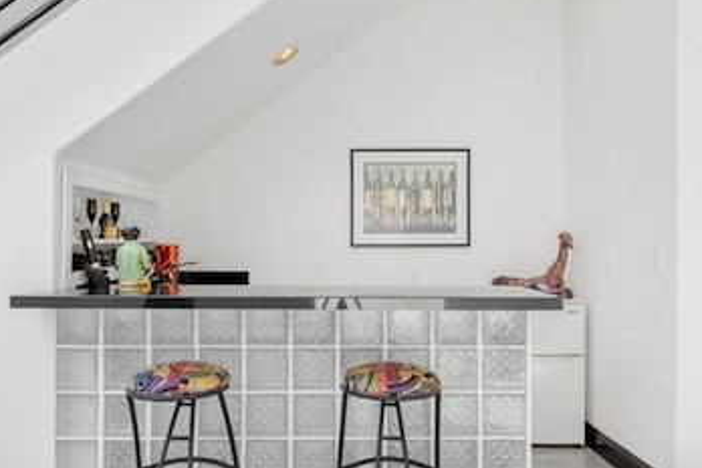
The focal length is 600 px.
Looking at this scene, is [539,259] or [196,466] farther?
[539,259]

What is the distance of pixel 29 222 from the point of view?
2.57 m

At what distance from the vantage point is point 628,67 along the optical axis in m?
3.42

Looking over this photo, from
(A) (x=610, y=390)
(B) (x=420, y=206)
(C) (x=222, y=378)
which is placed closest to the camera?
(C) (x=222, y=378)

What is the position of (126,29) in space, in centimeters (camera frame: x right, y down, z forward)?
(-100, -90, 262)

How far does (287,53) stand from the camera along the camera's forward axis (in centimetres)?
357

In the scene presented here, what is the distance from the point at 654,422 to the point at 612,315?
713mm

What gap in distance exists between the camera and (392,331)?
2653 millimetres

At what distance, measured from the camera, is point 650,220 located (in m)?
3.17

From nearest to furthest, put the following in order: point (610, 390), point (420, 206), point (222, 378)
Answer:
point (222, 378) < point (610, 390) < point (420, 206)

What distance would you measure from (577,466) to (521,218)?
173cm

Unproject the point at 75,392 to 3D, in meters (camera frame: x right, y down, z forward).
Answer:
(-1.21, 0.69, 2.58)

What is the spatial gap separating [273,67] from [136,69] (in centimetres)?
116

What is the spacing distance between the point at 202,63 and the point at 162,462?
176 cm

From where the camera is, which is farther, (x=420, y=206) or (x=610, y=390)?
(x=420, y=206)

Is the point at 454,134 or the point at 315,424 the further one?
the point at 454,134

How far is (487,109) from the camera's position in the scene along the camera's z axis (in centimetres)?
447

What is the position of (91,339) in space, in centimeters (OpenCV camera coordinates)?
(-114, 47, 259)

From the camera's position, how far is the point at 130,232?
2649mm

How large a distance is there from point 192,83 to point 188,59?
29cm

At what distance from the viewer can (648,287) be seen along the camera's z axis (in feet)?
10.4

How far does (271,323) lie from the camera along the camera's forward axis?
265 centimetres

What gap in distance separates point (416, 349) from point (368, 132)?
7.18ft
